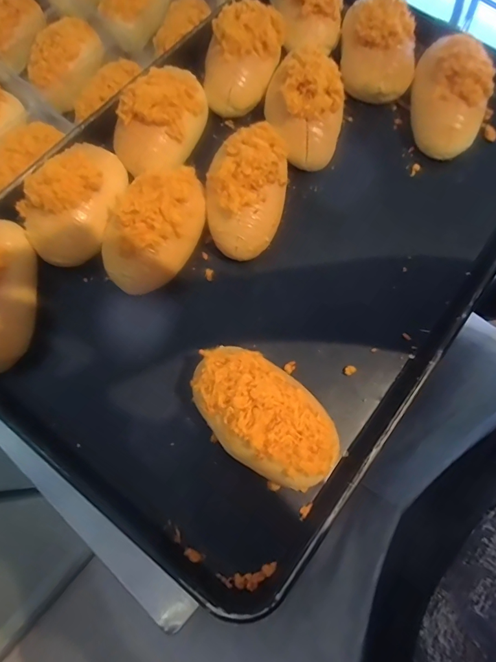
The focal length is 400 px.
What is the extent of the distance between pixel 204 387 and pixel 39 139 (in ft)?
1.087

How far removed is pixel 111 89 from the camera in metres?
0.447

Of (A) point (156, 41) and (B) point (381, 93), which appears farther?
(A) point (156, 41)

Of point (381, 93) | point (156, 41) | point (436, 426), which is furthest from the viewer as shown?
point (156, 41)

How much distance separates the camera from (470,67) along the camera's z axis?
38.6 centimetres

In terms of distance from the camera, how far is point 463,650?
232 millimetres

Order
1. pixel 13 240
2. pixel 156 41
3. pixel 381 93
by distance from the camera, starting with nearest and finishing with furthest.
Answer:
pixel 13 240 < pixel 381 93 < pixel 156 41

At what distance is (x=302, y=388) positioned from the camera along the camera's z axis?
12.50 inches

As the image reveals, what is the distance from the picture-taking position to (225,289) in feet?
1.246

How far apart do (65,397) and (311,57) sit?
39.0cm

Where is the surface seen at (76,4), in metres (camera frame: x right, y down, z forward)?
(-0.229, -0.437, 0.534)

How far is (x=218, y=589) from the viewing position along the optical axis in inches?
11.58

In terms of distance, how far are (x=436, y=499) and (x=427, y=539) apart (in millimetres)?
37

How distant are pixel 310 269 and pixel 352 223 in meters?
0.068

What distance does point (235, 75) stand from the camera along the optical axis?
408 millimetres

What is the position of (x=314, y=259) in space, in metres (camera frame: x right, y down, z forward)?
(0.065, -0.071, 0.393)

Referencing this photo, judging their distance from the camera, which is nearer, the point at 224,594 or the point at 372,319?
the point at 224,594

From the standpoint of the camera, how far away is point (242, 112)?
427 millimetres

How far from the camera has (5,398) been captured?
323mm

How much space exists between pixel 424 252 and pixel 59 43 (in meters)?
0.480

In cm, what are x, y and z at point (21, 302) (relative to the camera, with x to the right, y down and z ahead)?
(-18.9, -2.4, 33.4)

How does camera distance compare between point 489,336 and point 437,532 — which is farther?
point 489,336

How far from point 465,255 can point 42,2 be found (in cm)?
62.7
